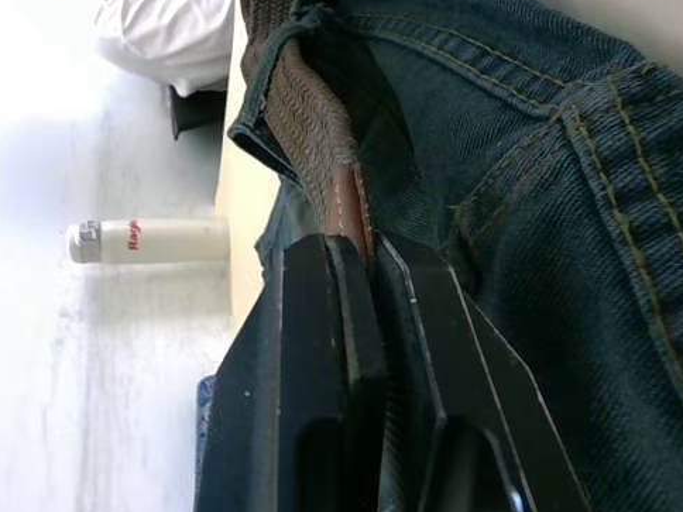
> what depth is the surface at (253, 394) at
61mm from the camera.
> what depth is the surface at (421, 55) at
153mm from the camera.
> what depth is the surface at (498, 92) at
126mm from the camera.
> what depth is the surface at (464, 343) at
66mm from the camera.
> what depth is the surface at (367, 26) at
181mm from the camera.
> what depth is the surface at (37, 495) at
593mm from the camera.
